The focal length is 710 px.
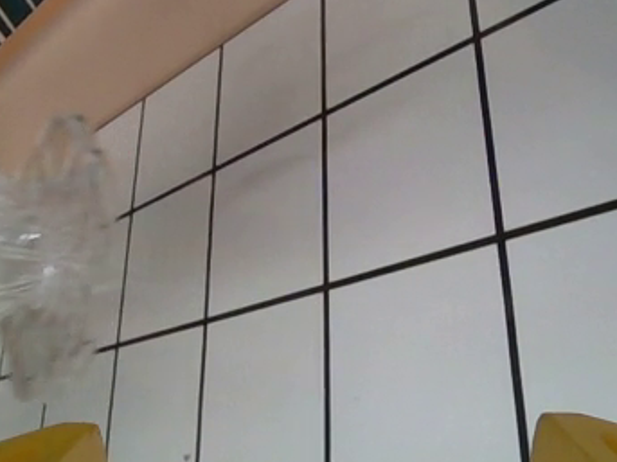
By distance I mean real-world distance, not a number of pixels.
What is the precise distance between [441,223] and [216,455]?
179 mm

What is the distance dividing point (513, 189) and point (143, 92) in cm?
35.3

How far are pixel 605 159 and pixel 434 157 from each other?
8.2 centimetres

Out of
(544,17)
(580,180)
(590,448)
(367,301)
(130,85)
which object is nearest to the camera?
(590,448)

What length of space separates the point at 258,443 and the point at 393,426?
89 mm

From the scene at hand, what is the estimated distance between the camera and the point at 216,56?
49.7cm

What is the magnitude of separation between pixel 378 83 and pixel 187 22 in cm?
17.4

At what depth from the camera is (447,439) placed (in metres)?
0.29

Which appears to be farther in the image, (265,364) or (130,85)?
(130,85)

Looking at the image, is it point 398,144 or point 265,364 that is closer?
point 398,144

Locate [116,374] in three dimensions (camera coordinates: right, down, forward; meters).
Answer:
(-0.130, 0.097, 0.483)

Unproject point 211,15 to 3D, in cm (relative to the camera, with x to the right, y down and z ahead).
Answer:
(-6.5, -14.5, 47.0)

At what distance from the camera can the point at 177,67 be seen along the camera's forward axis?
1.724 feet

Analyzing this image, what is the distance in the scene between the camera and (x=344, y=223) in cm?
36.2

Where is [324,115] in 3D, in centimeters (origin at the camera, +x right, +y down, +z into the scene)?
(0.9, -6.5, 39.7)

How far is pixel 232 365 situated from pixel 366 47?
0.623ft

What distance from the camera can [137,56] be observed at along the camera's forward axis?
0.52m

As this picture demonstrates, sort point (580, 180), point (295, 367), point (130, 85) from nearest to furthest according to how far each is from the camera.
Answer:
point (580, 180), point (295, 367), point (130, 85)

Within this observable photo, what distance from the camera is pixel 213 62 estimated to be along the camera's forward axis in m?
0.50

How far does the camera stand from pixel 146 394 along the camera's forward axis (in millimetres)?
450

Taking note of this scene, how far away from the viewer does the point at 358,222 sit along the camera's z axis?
0.35m

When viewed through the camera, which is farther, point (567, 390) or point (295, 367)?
point (295, 367)

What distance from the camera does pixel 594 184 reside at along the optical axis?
0.27m
